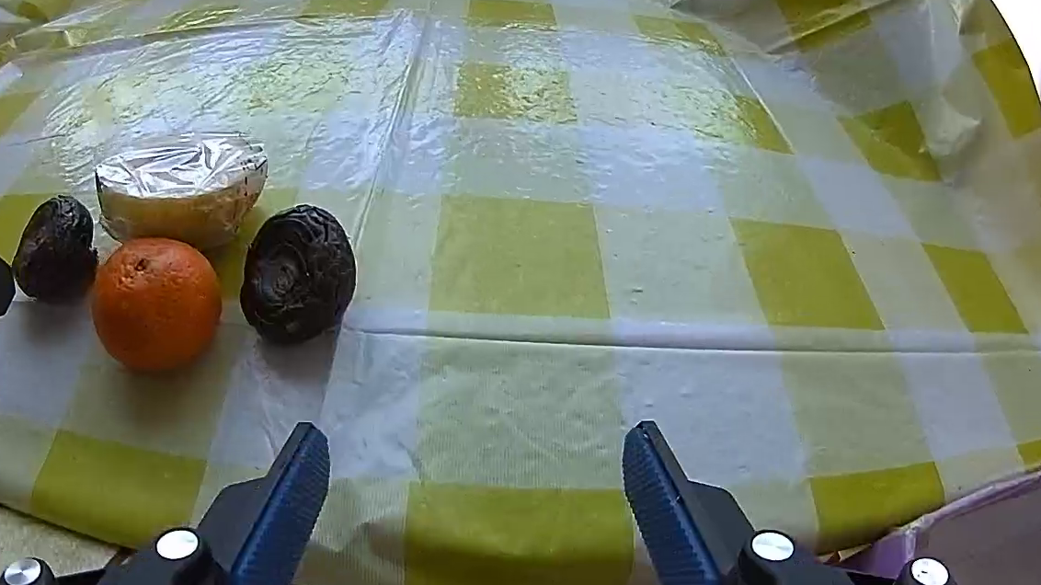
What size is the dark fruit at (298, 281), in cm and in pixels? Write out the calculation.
Physical size ≈ 4.0 cm
Endpoints: (289, 343), (310, 205)
Size in pixels = sqrt((310 - 289)^2 + (343 - 205)^2) = 140 px
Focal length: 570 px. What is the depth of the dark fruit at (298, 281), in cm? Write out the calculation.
Distance from the camera = focal length * physical size / size in pixels = 570 * 4.0 / 140 = 16.3 cm
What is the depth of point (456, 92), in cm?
26.2
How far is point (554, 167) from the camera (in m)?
0.225
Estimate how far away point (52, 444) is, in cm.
13.3
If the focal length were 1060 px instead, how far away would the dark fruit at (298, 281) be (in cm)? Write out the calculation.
Distance from the camera = focal length * physical size / size in pixels = 1060 * 4.0 / 140 = 30.3 cm
